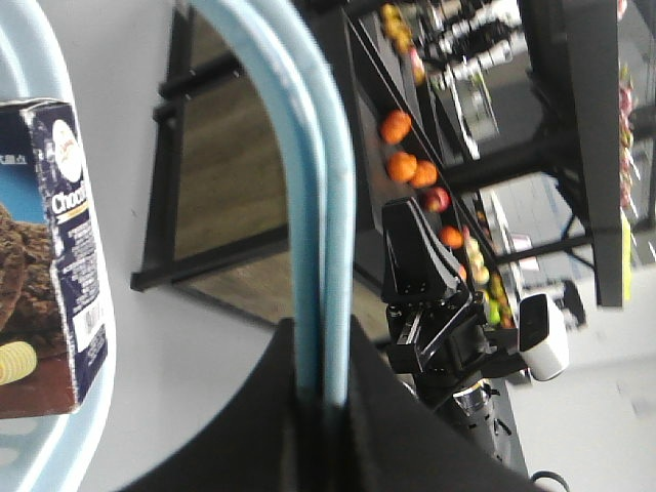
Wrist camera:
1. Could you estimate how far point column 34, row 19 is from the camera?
Roughly 24.4 cm from the viewpoint.
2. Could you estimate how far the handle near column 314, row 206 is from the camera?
Roughly 8.6 cm from the viewpoint.
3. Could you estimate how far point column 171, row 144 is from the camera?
Roughly 165.1 cm from the viewpoint.
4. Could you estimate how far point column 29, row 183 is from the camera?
Roughly 17.8 cm from the viewpoint.
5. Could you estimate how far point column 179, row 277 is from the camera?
Roughly 136.3 cm from the viewpoint.
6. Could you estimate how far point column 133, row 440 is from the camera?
Roughly 123.3 cm from the viewpoint.
